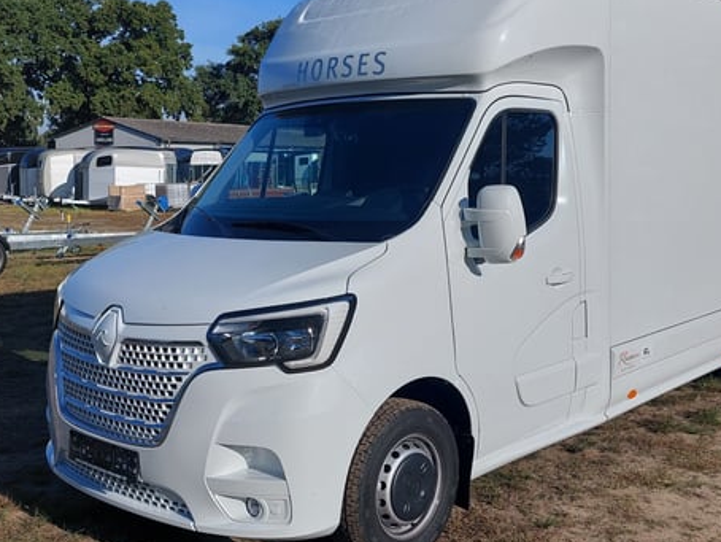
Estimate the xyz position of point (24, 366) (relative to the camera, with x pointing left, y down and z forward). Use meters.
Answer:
(3.32, 0.93, 8.75)

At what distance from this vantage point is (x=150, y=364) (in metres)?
4.07

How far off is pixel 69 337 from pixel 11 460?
1.90 meters

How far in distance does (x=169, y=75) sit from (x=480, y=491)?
5895cm

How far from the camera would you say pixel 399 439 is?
4.20 m

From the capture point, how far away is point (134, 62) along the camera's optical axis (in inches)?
2311

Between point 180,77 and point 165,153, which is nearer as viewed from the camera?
point 165,153

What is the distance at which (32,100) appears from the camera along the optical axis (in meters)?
53.6

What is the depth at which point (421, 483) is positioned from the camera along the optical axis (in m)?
4.36

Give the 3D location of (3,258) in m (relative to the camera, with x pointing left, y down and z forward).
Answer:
(6.01, -0.24, 14.80)

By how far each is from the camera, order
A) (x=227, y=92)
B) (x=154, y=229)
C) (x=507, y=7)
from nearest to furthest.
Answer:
(x=507, y=7), (x=154, y=229), (x=227, y=92)

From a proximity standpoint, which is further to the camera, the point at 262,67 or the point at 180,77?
the point at 180,77

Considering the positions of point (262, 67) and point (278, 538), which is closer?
point (278, 538)

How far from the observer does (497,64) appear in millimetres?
4553

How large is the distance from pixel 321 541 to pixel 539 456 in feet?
6.59

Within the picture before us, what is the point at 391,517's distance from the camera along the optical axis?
14.0ft

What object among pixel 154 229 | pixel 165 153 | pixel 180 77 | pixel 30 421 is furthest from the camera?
pixel 180 77

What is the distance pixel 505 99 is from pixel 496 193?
0.82 meters

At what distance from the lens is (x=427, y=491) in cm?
441

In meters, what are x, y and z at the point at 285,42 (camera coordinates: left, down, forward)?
(0.50, -1.53, 5.64)

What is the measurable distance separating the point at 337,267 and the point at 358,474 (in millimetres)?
960

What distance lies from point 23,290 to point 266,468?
10.9m

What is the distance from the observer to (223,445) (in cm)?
390
